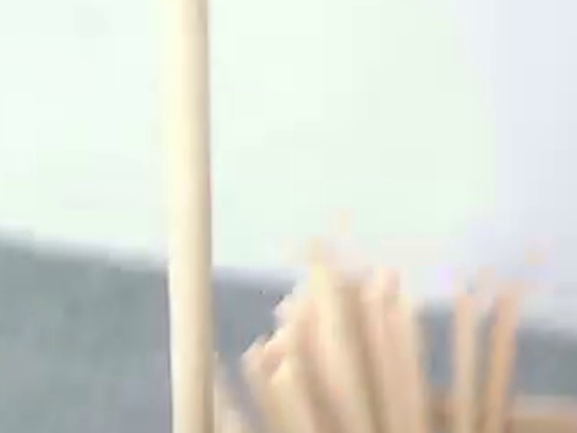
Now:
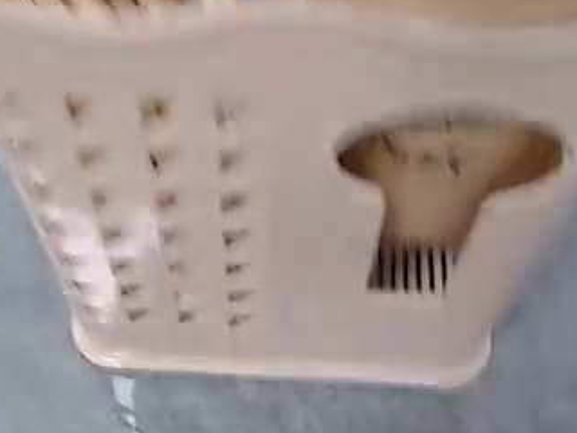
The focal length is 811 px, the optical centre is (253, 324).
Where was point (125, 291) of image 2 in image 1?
out of view
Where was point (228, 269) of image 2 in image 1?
out of view
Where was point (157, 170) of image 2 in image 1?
out of view
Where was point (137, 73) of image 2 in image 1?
out of view
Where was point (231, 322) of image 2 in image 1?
out of view
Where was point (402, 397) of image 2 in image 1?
out of view
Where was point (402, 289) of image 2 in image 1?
out of view
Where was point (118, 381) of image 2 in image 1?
out of view
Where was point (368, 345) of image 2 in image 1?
out of view
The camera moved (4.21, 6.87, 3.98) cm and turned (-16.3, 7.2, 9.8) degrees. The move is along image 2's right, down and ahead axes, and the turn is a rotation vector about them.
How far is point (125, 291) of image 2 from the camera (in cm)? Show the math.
In image 1: out of view, so can't triangulate
Depth ≈ 24.3 cm
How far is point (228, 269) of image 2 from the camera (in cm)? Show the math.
In image 1: out of view, so can't triangulate
Depth ≈ 22.7 cm
